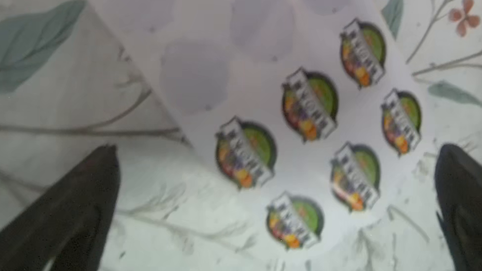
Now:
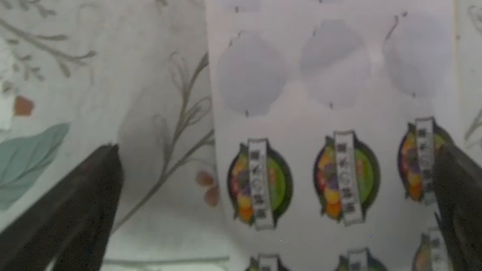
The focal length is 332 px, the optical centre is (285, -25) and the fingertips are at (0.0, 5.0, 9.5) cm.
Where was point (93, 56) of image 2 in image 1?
out of view
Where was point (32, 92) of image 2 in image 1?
out of view
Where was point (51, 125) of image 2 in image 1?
[63, 2]
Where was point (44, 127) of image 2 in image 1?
[55, 3]
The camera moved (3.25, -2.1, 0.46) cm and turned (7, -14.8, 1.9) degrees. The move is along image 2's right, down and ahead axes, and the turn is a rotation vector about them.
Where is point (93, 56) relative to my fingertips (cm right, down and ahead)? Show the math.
Match in image 1: out of view, so can't triangulate
Depth ≈ 9.6 cm
Right of the camera = (x − centre x) × depth ÷ focal length = (93 − 285) × 9.6 ÷ 332 = -5.6 cm
Down from the camera = (y − centre y) × depth ÷ focal length = (56 − (-25)) × 9.6 ÷ 332 = 2.3 cm
Offset = (right, down, depth) − fingertips = (-5.6, 2.3, 9.6) − (0.0, 5.0, 9.5) = (-5.6, -2.7, 0.1) cm
Is that point where the fingertips would close? no
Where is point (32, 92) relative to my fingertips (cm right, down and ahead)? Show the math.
Match in image 1: out of view, so can't triangulate
Depth ≈ 9.5 cm
Right of the camera ≈ -7.3 cm
Down from the camera ≈ 3.2 cm
Offset = (right, down, depth) − fingertips = (-7.3, 3.2, 9.5) − (0.0, 5.0, 9.5) = (-7.3, -1.8, 0.0) cm
Is that point where the fingertips would close? no
